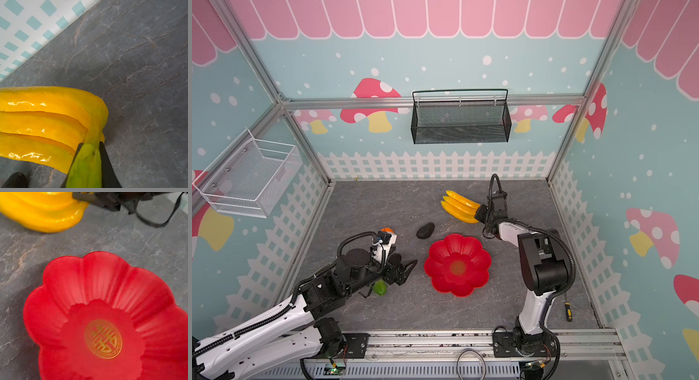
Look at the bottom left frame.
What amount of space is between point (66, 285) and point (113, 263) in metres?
0.092

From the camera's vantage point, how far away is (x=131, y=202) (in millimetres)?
389

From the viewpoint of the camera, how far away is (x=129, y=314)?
0.390 metres

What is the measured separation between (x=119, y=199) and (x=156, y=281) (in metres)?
0.139

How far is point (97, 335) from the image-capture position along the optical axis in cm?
34.7

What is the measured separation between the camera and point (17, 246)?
0.398 m

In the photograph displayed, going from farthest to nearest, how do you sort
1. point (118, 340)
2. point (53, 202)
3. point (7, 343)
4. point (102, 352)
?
point (53, 202) → point (118, 340) → point (102, 352) → point (7, 343)

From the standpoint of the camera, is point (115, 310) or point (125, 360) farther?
point (115, 310)

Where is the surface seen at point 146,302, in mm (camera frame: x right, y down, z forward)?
(83, 26, 389)

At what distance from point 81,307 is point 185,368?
6.45 inches

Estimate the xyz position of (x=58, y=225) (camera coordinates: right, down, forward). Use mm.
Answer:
(-68, -104, 407)

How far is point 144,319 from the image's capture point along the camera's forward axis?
0.383m

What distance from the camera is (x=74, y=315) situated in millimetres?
354

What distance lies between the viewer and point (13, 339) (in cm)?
29.9

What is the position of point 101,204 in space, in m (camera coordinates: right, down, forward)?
(0.010, -0.131, 0.395)

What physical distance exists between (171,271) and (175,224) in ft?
0.592

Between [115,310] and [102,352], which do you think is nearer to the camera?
[102,352]

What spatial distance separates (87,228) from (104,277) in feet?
0.510

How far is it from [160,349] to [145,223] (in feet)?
1.041

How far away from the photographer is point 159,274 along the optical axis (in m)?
0.491

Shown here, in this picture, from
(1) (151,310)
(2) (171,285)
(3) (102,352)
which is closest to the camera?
(3) (102,352)

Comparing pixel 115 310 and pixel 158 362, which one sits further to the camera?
pixel 115 310

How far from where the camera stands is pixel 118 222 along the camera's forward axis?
1.814ft
